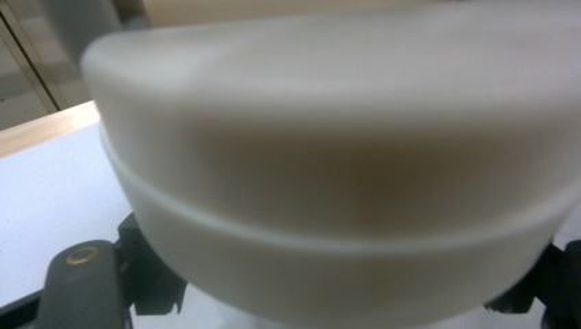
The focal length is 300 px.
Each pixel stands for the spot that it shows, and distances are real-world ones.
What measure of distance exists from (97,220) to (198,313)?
0.093 m

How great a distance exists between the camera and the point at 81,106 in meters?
0.321

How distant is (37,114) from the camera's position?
110.8 cm

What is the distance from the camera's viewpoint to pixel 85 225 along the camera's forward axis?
162 millimetres

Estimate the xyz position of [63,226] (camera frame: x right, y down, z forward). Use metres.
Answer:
(-0.124, 0.034, 0.162)

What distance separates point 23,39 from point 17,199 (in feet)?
3.899

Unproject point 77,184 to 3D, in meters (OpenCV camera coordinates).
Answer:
(-0.137, 0.013, 0.189)

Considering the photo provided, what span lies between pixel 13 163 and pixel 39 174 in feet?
0.093

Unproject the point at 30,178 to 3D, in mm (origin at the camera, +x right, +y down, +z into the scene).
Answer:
(-171, 9, 194)

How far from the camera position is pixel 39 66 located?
1057 millimetres

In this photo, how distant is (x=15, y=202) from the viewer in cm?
17.7

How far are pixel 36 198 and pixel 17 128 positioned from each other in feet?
0.550

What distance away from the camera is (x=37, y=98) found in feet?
3.571

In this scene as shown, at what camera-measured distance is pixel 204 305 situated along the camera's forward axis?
11.3cm

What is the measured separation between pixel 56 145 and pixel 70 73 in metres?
1.192

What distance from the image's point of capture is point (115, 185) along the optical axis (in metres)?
0.187

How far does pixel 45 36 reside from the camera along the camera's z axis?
1043 millimetres
